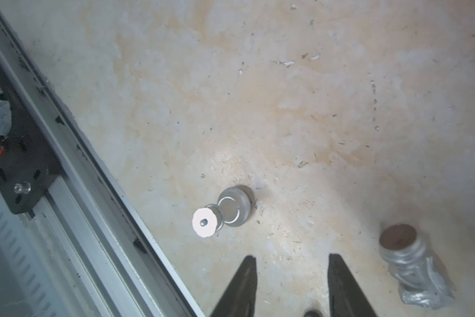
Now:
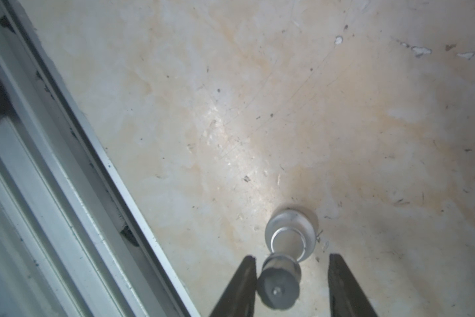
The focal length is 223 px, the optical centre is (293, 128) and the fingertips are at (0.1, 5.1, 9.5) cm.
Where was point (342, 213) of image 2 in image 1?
[267, 182]
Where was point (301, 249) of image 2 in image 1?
[237, 211]
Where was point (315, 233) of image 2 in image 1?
[251, 200]
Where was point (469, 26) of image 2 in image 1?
[312, 40]
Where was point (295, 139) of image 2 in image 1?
[227, 140]
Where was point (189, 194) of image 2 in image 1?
[169, 196]
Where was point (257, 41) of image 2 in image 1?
[195, 87]
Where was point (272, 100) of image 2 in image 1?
[209, 119]
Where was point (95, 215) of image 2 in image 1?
[113, 229]
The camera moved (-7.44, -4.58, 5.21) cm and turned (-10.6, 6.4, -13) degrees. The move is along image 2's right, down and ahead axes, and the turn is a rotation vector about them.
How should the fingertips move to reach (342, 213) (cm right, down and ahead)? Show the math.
In image 1: (267, 182)
Lens distortion: small
Corrected for the turn = (267, 182) rotated by (10.6, -6.4, 13) degrees = (236, 131)
Shift in x = 236 - 342 = -106 px
Pixels from centre = 236 - 293 = -57 px
Depth = (focal length * move right - pixels from centre * move ahead) / shift = (223 * (-7.44) - (-57) * 5.21) / (-106) = (-1659.12 - (-296.97)) / (-106) = -1362.15 / (-106) = 12.9 cm
Right of the camera ≈ 2.8 cm
Down from the camera ≈ 4.5 cm
Offset = (right, down, depth) - fingertips = (2.8, 4.5, 12.9) - (0.1, 5.1, 9.5) = (2.7, -0.6, 3.4) cm
Between the fingers? no
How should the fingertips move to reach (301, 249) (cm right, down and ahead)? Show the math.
In image 1: (237, 211)
Lens distortion: small
Corrected for the turn = (237, 211) rotated by (10.6, -6.4, 13) degrees = (200, 152)
Shift in x = 200 - 301 = -101 px
Pixels from centre = 200 - 293 = -93 px
Depth = (focal length * move right - pixels from centre * move ahead) / shift = (223 * (-7.44) - (-93) * 5.21) / (-101) = (-1659.12 - (-484.53)) / (-101) = -1174.59 / (-101) = 11.6 cm
Right of the camera ≈ 0.4 cm
Down from the camera ≈ 5.8 cm
Offset = (right, down, depth) - fingertips = (0.4, 5.8, 11.6) - (0.1, 5.1, 9.5) = (0.3, 0.7, 2.1) cm
Between the fingers? no
